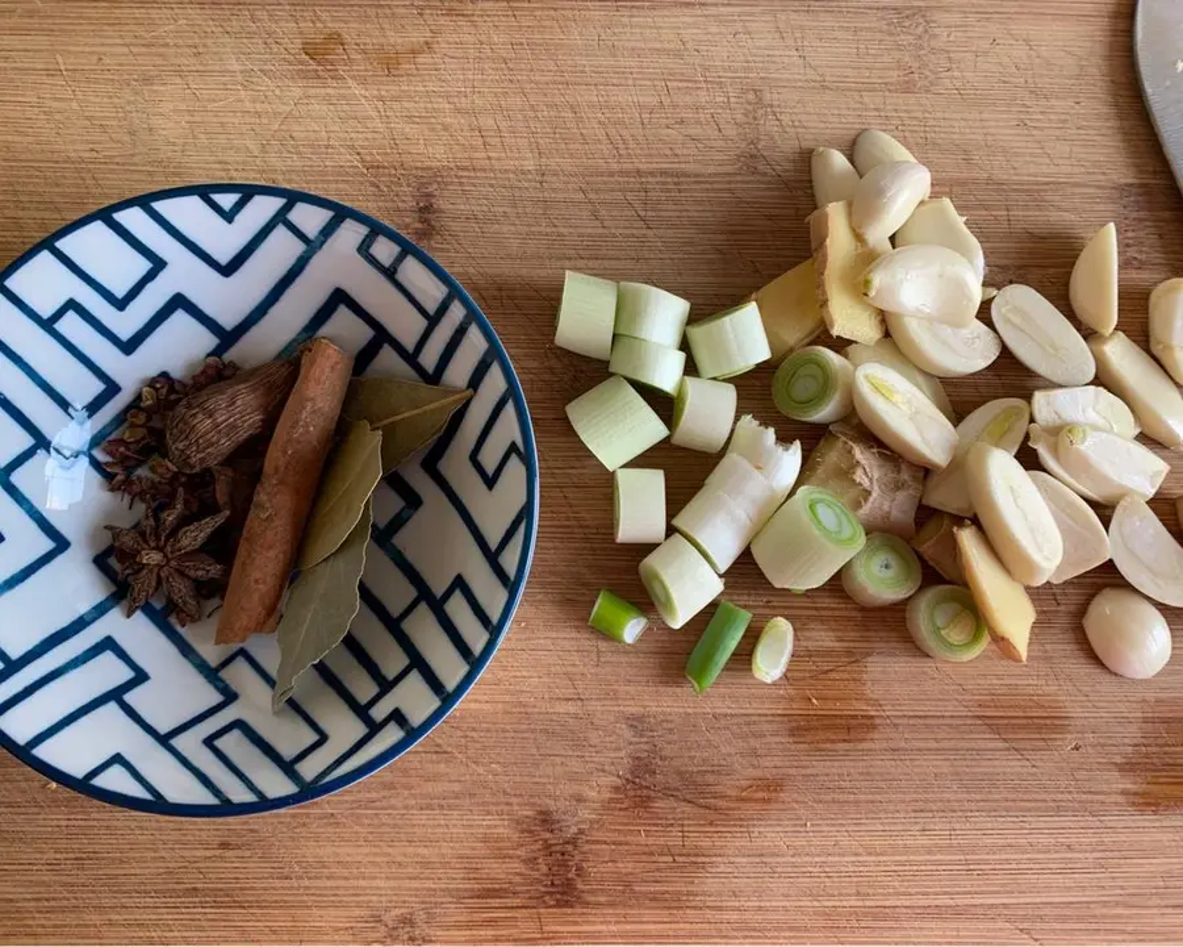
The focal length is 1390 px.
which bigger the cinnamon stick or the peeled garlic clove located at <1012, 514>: the cinnamon stick
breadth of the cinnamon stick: 1.1 centimeters
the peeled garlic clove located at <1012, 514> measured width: 1.4 centimeters
